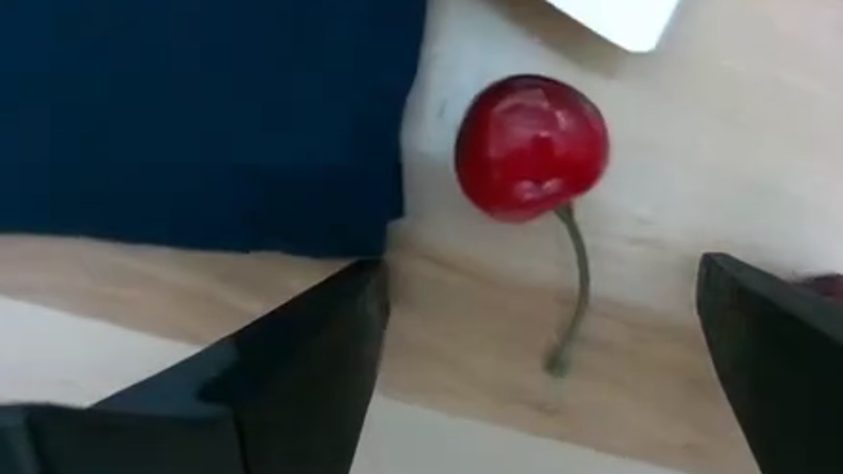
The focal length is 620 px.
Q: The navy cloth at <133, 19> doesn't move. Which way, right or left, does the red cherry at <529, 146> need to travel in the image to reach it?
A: left
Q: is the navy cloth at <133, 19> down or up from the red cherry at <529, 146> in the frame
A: up
